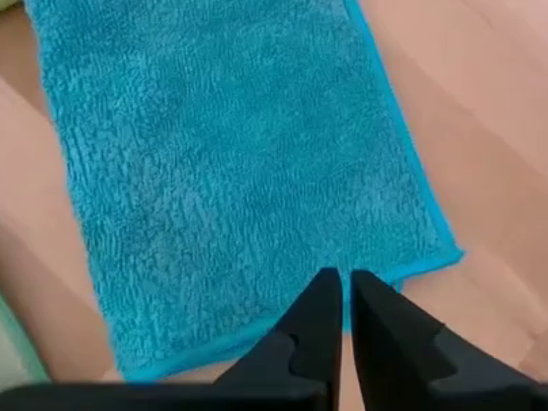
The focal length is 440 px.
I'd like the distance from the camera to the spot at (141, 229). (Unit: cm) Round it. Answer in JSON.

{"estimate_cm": 19}

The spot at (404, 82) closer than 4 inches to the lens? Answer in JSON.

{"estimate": false}

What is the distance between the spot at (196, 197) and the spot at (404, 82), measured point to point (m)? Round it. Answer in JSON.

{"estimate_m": 0.12}

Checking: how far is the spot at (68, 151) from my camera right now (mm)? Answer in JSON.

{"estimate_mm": 199}

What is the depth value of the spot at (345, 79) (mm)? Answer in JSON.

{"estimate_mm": 212}

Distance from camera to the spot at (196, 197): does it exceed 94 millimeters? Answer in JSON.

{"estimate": true}

